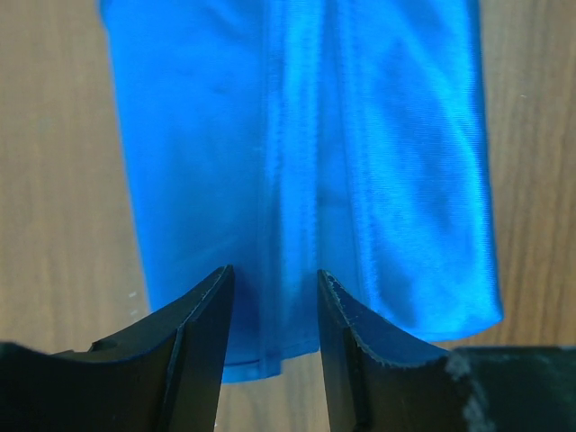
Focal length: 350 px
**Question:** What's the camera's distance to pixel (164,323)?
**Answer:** 86 millimeters

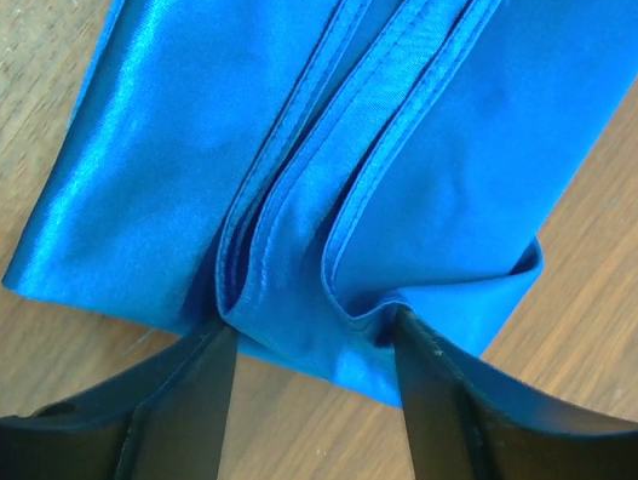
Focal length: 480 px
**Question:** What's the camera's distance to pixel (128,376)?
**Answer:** 91 millimeters

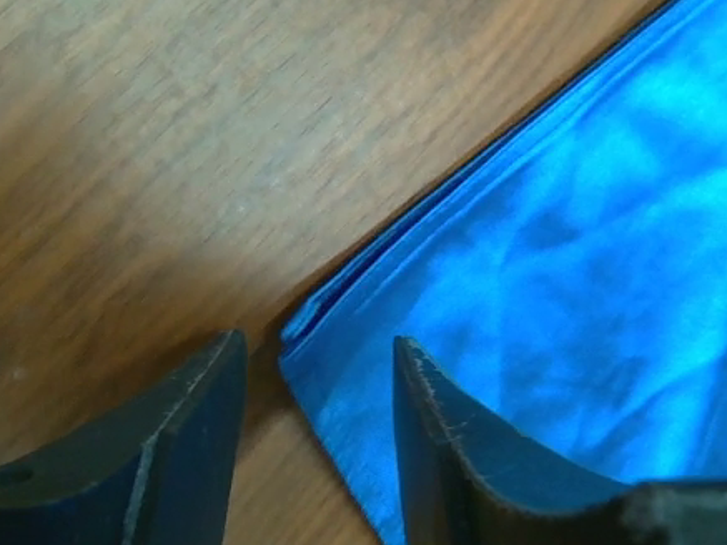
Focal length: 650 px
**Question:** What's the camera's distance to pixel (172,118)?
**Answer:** 134 millimeters

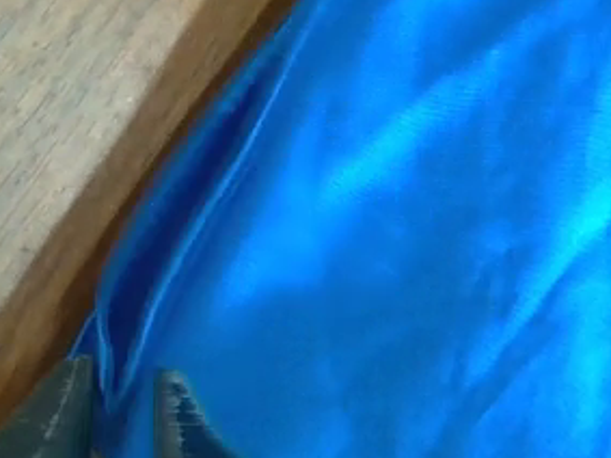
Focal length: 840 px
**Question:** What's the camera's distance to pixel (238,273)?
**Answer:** 185 millimeters

